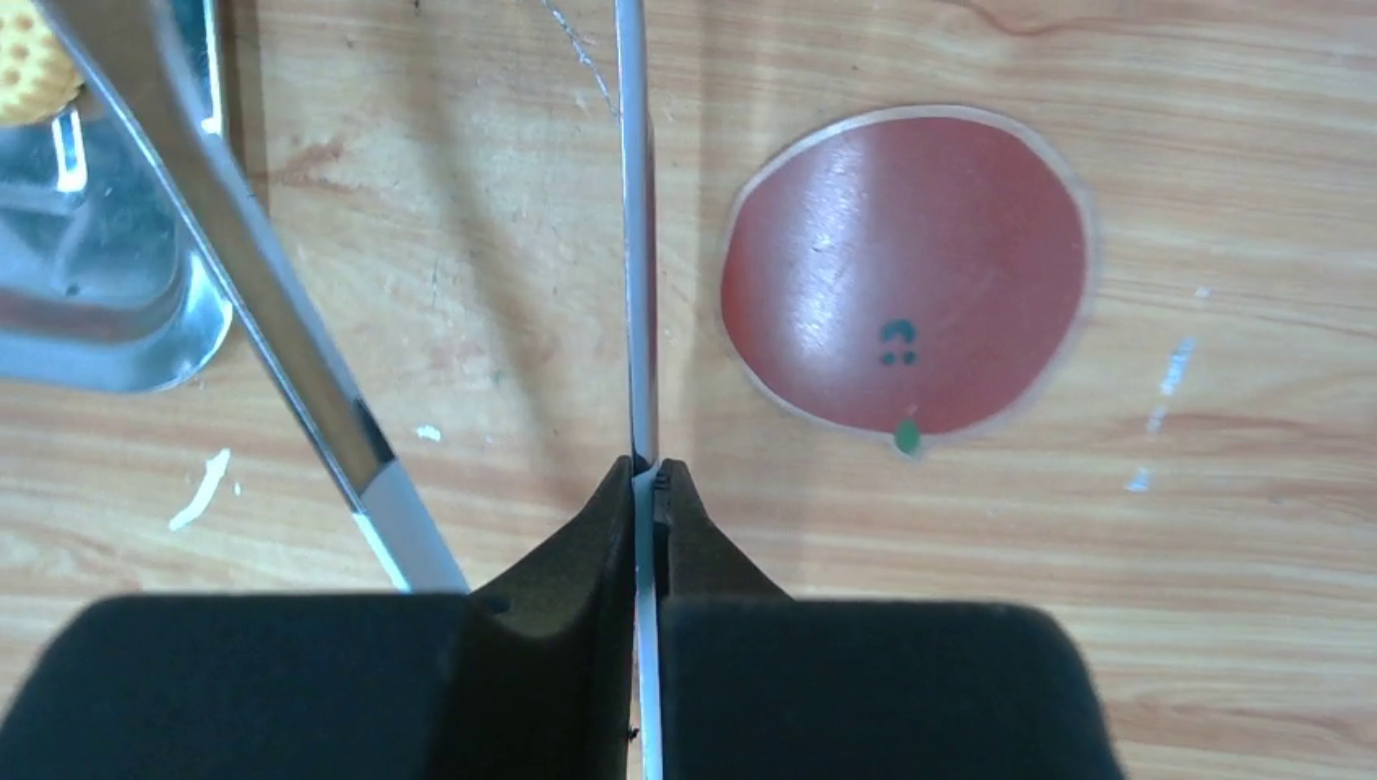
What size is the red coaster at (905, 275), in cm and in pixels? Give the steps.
Real span ≈ 8.7 cm
Edges: (735, 203), (1072, 326)
Apparent span = sqrt((1072 - 735)^2 + (326 - 203)^2) = 359 px
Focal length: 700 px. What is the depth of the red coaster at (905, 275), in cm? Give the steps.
Distance = focal length * real span / apparent span = 700 * 8.7 / 359 = 17.0 cm
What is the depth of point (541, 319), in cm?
17.4
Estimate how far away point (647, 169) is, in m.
0.16
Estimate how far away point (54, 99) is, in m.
0.15
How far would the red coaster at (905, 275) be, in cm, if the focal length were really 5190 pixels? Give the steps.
Distance = focal length * real span / apparent span = 5190 * 8.7 / 359 = 125.8 cm
